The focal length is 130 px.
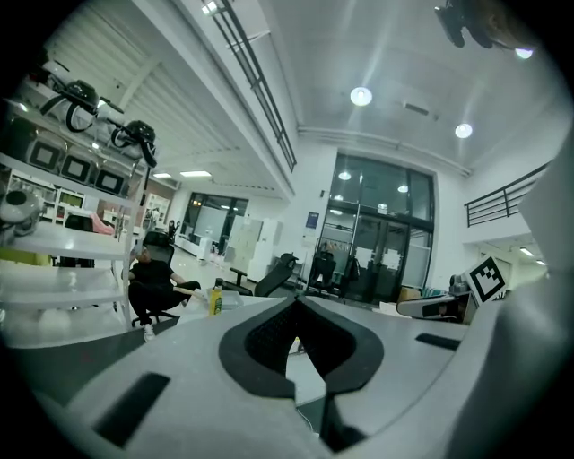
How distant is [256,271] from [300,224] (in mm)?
1727

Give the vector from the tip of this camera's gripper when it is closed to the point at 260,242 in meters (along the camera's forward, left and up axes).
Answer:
(3.346, 0.847, -0.268)

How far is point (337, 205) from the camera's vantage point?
150.38 inches

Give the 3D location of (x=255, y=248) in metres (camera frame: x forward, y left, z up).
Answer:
(3.434, 0.979, -0.485)

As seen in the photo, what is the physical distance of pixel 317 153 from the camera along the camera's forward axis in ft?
13.199

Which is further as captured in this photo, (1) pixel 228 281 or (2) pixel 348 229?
(2) pixel 348 229

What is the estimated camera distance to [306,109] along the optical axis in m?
3.177

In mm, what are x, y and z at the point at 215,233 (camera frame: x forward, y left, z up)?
(4469, 2756, -121)

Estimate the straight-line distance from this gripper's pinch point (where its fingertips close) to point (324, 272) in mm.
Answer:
2928

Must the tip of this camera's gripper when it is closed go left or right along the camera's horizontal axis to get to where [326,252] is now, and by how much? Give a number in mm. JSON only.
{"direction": "right", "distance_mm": 711}

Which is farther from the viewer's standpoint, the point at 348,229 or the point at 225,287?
the point at 348,229

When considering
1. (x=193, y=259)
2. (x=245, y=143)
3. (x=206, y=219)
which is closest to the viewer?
(x=245, y=143)

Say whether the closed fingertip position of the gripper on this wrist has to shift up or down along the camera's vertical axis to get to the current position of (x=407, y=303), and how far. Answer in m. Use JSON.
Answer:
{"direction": "down", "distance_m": 0.085}

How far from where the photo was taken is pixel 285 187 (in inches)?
131.33

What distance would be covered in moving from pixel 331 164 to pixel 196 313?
4477 mm

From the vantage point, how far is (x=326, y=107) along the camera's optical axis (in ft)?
9.577

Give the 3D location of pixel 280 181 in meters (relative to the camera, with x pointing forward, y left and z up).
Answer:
(2.937, 0.283, 1.093)

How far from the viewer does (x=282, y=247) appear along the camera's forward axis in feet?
12.243

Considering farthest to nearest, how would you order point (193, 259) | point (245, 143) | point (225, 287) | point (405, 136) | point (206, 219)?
point (206, 219) → point (193, 259) → point (405, 136) → point (245, 143) → point (225, 287)

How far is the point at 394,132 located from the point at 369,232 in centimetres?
306.8

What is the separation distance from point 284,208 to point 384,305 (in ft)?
10.934

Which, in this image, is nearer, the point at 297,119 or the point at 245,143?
the point at 245,143

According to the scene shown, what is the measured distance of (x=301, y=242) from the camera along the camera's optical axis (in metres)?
3.653

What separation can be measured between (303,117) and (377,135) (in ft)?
7.521

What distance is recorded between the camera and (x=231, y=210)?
14.901ft

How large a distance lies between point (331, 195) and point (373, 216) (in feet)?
4.526

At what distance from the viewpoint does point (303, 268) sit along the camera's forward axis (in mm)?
3468
